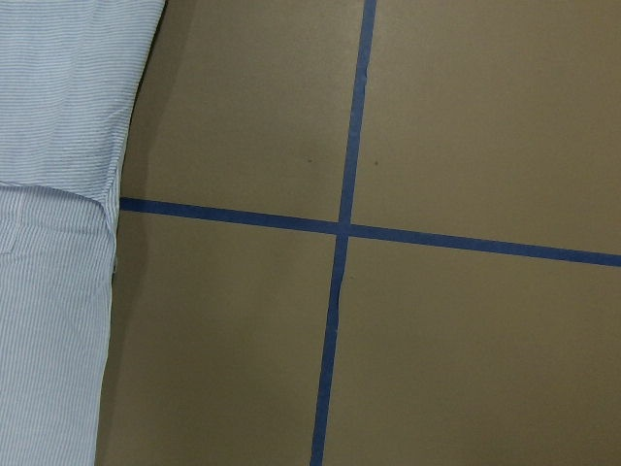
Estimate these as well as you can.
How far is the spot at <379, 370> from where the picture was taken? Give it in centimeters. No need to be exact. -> 36 cm
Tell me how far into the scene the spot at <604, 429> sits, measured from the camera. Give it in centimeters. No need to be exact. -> 38 cm
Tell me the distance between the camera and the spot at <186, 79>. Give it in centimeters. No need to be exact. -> 35 cm
